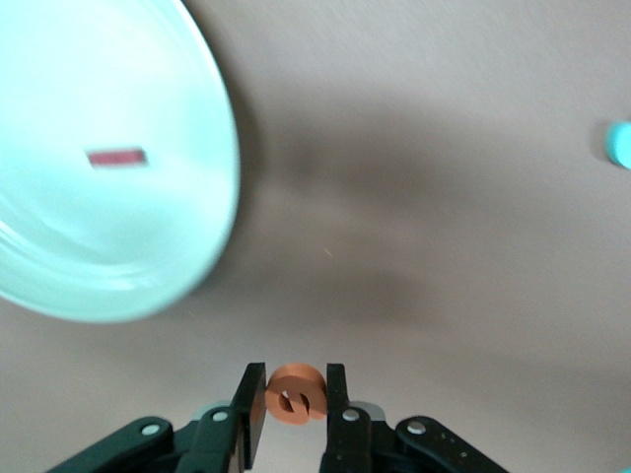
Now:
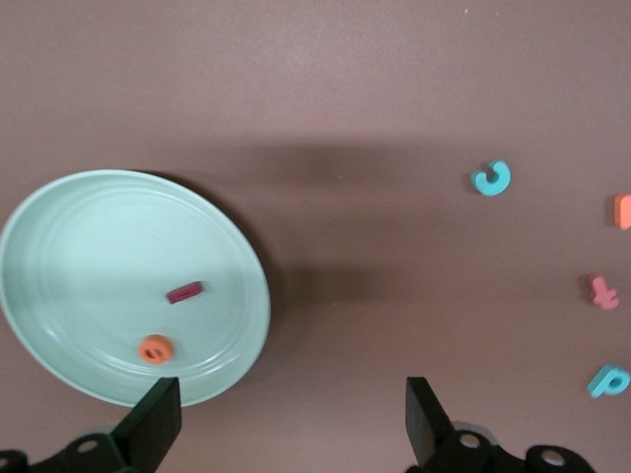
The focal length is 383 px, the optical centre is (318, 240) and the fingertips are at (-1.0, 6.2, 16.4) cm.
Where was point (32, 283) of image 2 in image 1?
out of view
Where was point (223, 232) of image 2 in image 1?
[201, 81]
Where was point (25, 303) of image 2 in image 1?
out of view
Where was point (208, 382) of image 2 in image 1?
[99, 299]
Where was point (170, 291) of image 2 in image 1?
[97, 148]
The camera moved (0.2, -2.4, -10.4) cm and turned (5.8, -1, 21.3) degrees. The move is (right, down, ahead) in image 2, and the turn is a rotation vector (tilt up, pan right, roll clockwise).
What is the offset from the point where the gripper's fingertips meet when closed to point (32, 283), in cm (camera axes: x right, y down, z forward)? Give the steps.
In image 1: out of view, so can't triangulate
Depth ≈ 28.5 cm
Right of the camera ≈ -21.6 cm
Down from the camera ≈ 3.2 cm
From the fingertips = (right, down, depth) − fingertips = (-21.6, 3.2, 28.5) − (-1.0, 6.2, 16.4) = (-20.6, -3.0, 12.1) cm
Is that point where the fingertips would close? no
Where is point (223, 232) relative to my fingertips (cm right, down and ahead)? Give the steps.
In image 1: (201, 81)
Lens distortion: small
Without the rotation = (201, 81) rotated by (-5.8, 1, -21.3) degrees = (171, 174)
Parallax in y = 174 − 232 = -58 px
Pixels from centre = 174 − 240 = -66 px
Depth = (focal length × move down − pixels from centre × move ahead) / parallax = (383 × (-2.4) − (-66) × (-10.4)) / (-58) = (-919.2 − 686.4) / (-58) = -1605.6 / (-58) = 27.7 cm
Right of the camera = (x − centre x) × depth / focal length = (223 − 318) × 27.7 / 383 = -6.9 cm
Down from the camera = (y − centre y) × depth / focal length = (232 − 240) × 27.7 / 383 = -0.6 cm
From the fingertips = (right, down, depth) − fingertips = (-6.9, -0.6, 27.7) − (-1.0, 6.2, 16.4) = (-5.9, -6.8, 11.3) cm
Is that point where the fingertips would close? no
